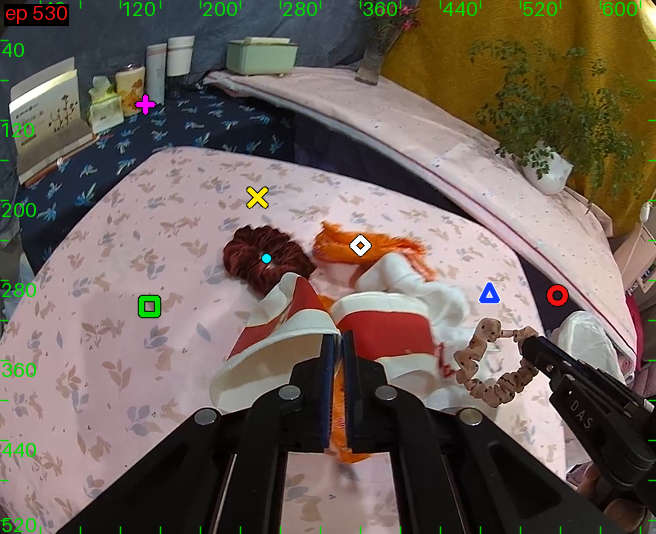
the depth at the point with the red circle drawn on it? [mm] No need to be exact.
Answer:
400
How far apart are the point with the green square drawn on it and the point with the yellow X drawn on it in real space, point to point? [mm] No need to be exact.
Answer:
197
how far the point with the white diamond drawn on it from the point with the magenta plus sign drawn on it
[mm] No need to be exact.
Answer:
794
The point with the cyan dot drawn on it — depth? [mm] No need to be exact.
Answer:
259
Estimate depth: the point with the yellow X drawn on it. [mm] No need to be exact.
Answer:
346
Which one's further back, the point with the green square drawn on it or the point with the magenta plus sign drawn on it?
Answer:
point with the magenta plus sign drawn on it
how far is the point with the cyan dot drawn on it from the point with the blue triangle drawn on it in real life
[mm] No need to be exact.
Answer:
289
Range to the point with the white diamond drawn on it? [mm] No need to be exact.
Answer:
238
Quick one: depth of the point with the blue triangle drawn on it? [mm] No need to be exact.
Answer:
326
